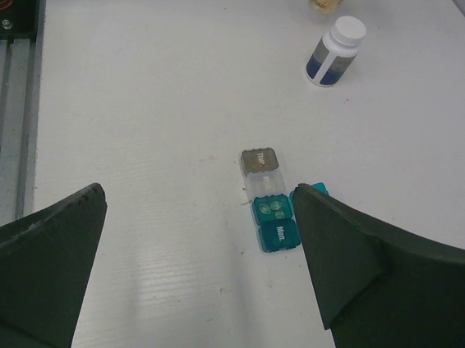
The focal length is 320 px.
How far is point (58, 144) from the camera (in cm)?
37.3
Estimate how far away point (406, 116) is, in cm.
44.4
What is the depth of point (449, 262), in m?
0.061
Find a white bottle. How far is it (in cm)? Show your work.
Location: (336, 52)
Opposite edges: (319, 41), (352, 60)
Size in the image = sqrt((352 - 319)^2 + (60 - 41)^2) = 38 px
Physical size: about 4.8 cm
Depth = focal length * physical size / size in the image = 320 * 4.8 / 38 = 40.4 cm
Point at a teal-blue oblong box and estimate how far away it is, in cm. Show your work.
Location: (270, 208)
Opposite edges: (269, 196), (274, 220)
Size in the image = sqrt((274 - 269)^2 + (220 - 196)^2) = 25 px
Physical size: about 2.6 cm
Depth = focal length * physical size / size in the image = 320 * 2.6 / 25 = 33.3 cm
